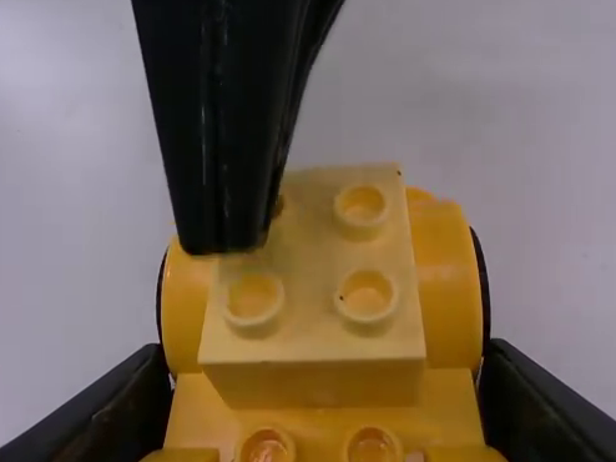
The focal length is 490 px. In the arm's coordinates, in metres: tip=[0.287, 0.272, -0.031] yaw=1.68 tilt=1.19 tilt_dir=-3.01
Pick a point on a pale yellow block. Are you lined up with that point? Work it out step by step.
Pale yellow block: at (314, 322)
Going straight down, the gripper lands at: (326, 370)
Error right in the picture ≈ 0.001 m
Error up in the picture ≈ -0.003 m
Picture right, in the arm's axes = (cos(yaw), sin(yaw)) = (cos(1.68), sin(1.68)) = (-0.109, 0.994)
Picture up, in the arm's axes = (-sin(yaw), cos(yaw)) = (-0.994, -0.109)
Move = error right * picture right + error up * picture up = 0.001 * (-0.109, 0.994) + (-0.003) * (-0.994, -0.109) = (0.003, 0.001) m
Goal = tip + move = (0.287, 0.272) + (0.003, 0.001) = (0.290, 0.273) m
Distance to move = sqrt(0.003^2 + 0.001^2) = 0.003 m
Lined up (within 0.02 m)? 0.003 < 0.02, so yes
